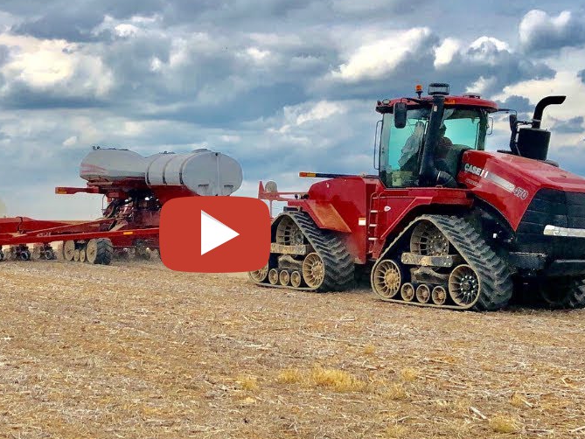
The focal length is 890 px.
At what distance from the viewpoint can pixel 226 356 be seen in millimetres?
9700

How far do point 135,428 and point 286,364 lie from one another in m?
2.93

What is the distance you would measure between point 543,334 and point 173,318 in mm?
4988

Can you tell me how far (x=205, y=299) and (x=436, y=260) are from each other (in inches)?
155

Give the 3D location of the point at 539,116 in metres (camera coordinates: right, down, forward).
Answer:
(4.39, -1.83, 16.31)

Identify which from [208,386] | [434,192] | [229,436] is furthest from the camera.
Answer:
[434,192]

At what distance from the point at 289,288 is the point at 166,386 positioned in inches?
395

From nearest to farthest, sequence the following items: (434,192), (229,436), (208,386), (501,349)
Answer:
1. (229,436)
2. (208,386)
3. (501,349)
4. (434,192)

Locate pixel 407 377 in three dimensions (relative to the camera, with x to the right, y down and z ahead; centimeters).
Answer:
(109, 151, 862)

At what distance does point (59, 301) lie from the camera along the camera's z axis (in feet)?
47.7

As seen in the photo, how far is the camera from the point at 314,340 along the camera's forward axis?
10.8m

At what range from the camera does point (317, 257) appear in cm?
1746

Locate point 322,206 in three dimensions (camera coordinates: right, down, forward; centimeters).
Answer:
(59, -25, 1792)

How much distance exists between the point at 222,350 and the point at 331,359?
132cm

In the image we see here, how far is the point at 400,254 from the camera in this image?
1609 cm

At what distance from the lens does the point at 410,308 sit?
15097 millimetres

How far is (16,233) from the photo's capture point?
998 inches

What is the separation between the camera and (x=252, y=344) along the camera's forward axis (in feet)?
34.2

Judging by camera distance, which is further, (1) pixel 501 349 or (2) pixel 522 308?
(2) pixel 522 308

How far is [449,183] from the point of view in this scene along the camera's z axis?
1579 cm

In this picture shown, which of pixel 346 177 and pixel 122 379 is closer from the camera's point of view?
pixel 122 379

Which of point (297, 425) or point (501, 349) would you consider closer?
point (297, 425)

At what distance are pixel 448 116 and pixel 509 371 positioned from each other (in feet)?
24.6
